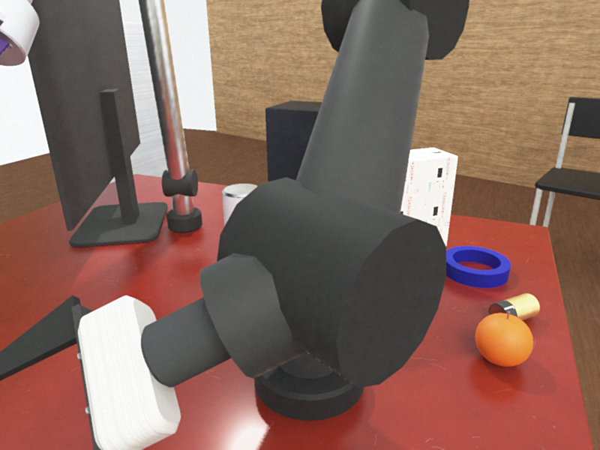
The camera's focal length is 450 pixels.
The monitor at (91, 119) — depth? 78.1 cm.
Checking: how far is the battery at (517, 307) from the point at (424, 160)? 23.6 cm.
Compute the depth of the battery at (517, 307) in camera coordinates. 60.8 cm.
Camera-wise, the point at (424, 160) or the point at (385, 166), which is closer? The point at (385, 166).
What's farther from the viewpoint: the point at (586, 125) or the point at (334, 4)? The point at (586, 125).
camera to the point at (173, 185) distance pls 89.4 cm.
Estimate depth: the point at (402, 92). 33.0 cm.
